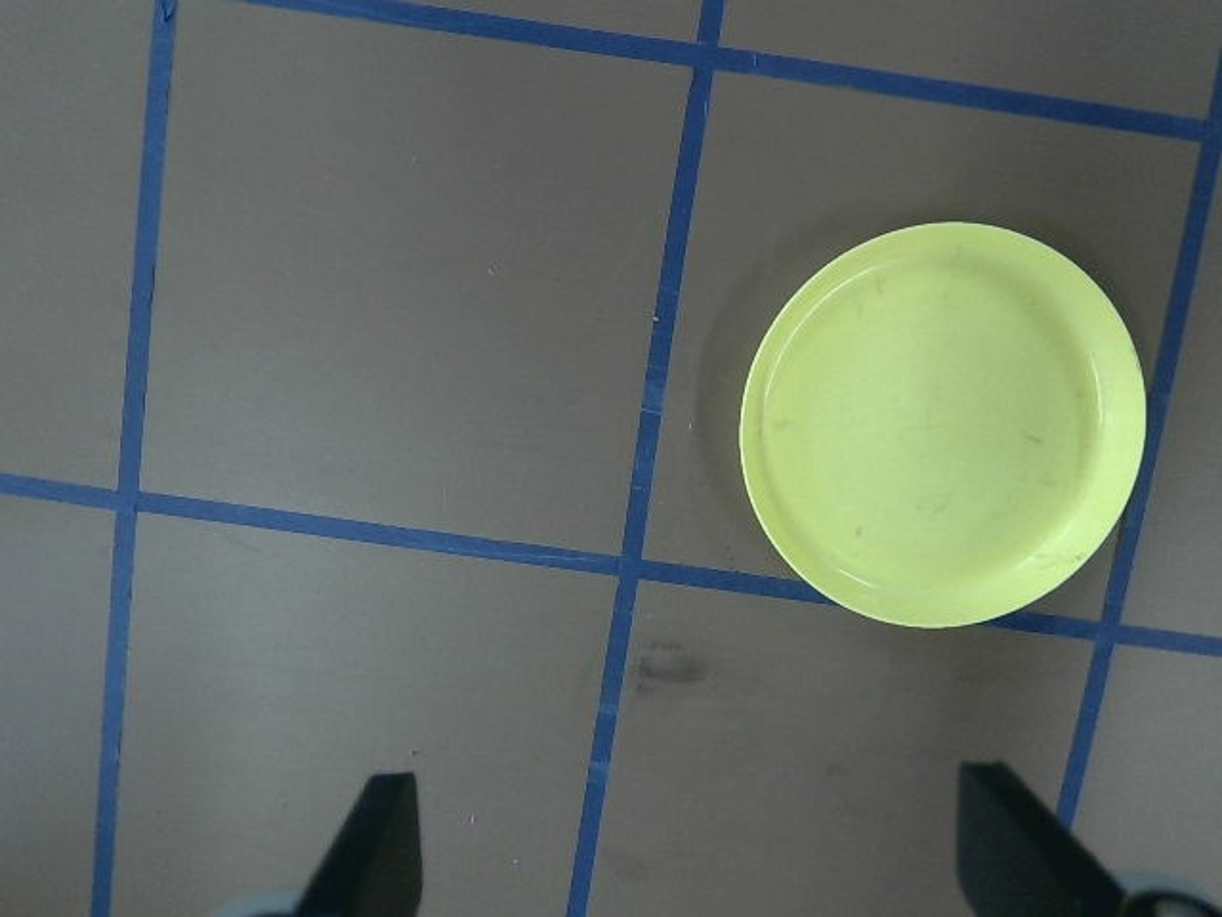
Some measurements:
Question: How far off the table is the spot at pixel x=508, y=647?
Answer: around 0 mm

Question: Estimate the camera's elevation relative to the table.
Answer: around 419 mm

